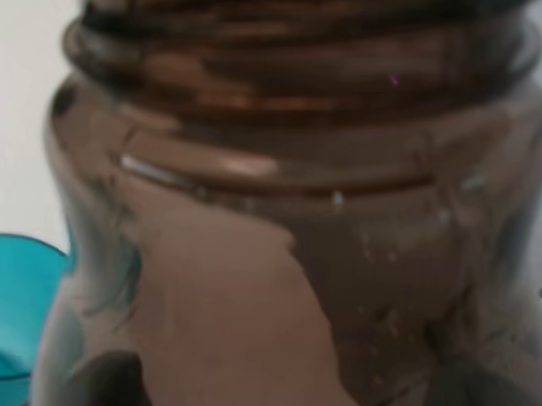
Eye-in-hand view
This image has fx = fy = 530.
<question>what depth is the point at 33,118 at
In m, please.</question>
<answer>Around 0.42 meters.</answer>
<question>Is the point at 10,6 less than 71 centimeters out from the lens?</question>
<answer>Yes.</answer>
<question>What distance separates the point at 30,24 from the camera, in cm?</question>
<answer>Close to 49 centimeters.</answer>
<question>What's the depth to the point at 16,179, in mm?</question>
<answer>The camera is 379 millimeters from the point at 16,179.</answer>
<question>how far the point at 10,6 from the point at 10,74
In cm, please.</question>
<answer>approx 9 centimeters</answer>
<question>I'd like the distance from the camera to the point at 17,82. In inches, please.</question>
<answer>17 inches from the camera.</answer>
